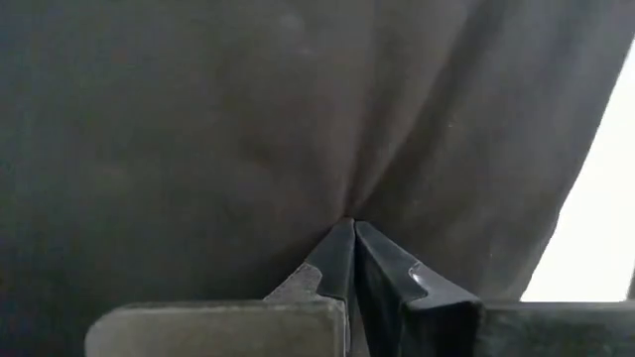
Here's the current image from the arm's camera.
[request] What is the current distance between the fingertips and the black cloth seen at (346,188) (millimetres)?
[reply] around 19 mm
